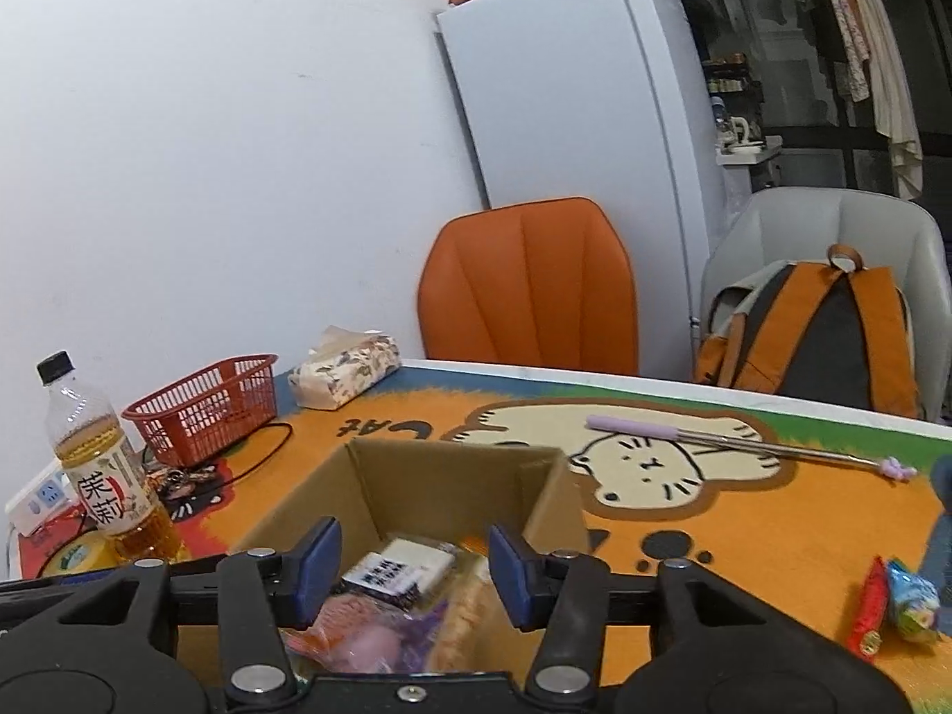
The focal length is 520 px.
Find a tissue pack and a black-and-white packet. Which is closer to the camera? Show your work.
Tissue pack: pixel (346, 368), depth ≈ 68.2 cm
Black-and-white packet: pixel (394, 572), depth ≈ 30.9 cm
Compare the depths: 30.9 < 68.2
Answer: black-and-white packet
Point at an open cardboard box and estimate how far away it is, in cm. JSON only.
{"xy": [439, 482], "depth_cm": 32.5}
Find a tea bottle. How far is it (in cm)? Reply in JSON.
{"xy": [107, 482], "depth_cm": 36.5}
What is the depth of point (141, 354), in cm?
74.8
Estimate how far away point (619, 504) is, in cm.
36.7
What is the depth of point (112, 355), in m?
0.715
